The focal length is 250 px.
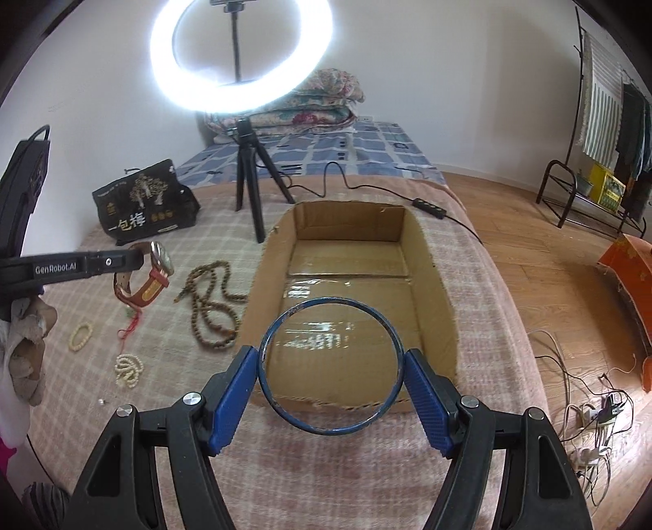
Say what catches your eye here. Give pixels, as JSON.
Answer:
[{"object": "bangle", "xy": [330, 428]}]

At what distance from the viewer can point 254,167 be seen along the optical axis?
0.357 m

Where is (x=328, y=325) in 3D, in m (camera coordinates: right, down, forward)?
(0.001, 0.044, 0.264)

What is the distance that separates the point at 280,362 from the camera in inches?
9.24

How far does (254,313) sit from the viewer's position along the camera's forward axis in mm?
220

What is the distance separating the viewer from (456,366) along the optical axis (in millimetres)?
160

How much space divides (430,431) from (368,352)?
166mm

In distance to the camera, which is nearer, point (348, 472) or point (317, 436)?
point (348, 472)

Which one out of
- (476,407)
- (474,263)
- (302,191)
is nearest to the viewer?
(476,407)

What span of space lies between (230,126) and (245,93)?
0.899m

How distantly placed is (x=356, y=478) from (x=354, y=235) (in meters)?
0.306

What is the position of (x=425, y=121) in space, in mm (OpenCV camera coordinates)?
(628, -1041, 1274)

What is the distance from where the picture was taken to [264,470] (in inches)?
6.49

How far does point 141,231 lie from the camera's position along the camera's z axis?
0.416 metres

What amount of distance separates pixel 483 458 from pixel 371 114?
5.534ft

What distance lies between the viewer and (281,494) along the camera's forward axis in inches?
5.88

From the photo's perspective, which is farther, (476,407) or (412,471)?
(412,471)

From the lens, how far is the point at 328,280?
1.016ft
